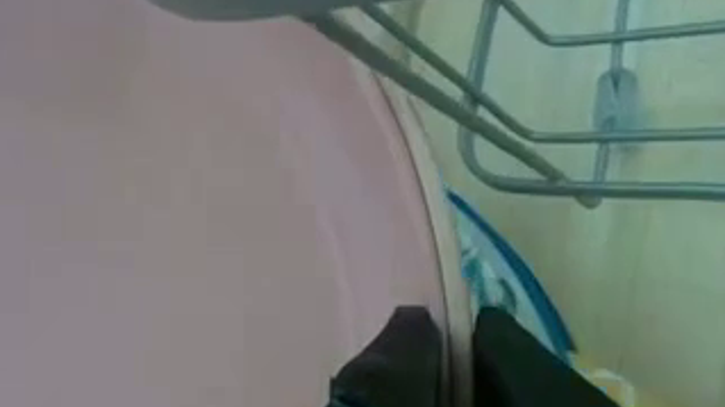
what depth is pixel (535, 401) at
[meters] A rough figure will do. 0.07 meters
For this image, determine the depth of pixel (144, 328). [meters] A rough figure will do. 0.14 meters
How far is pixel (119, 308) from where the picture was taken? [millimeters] 142 millimeters
